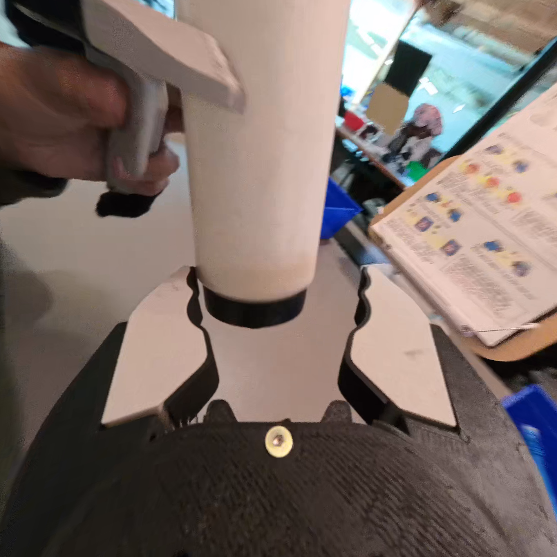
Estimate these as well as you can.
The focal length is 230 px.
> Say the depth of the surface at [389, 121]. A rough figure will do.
around 170cm
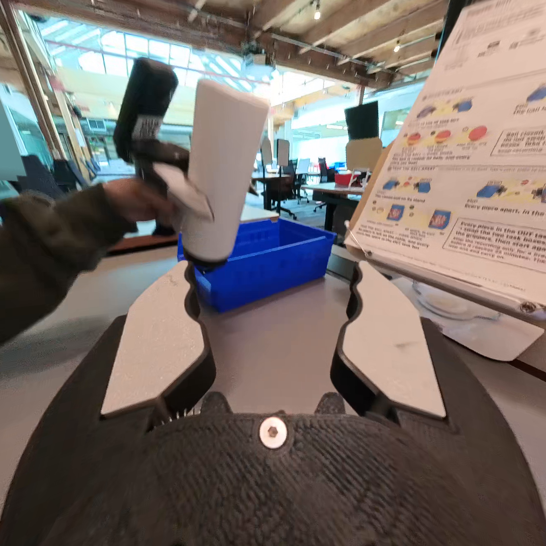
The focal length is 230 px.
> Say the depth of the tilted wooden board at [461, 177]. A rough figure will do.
around 32cm
